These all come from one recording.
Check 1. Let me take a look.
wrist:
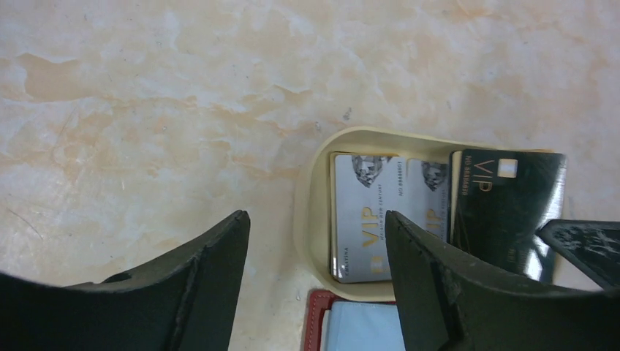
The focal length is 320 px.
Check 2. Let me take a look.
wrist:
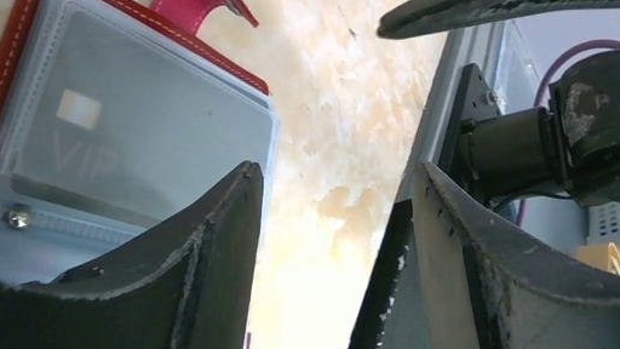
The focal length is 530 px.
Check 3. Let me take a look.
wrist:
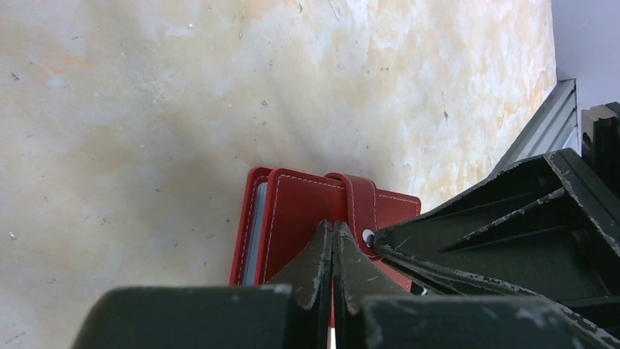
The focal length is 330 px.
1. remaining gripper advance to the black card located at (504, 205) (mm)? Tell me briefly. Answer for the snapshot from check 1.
Roughly 26 mm ahead of the tips.
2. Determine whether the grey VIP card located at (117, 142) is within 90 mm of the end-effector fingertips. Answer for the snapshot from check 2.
Yes
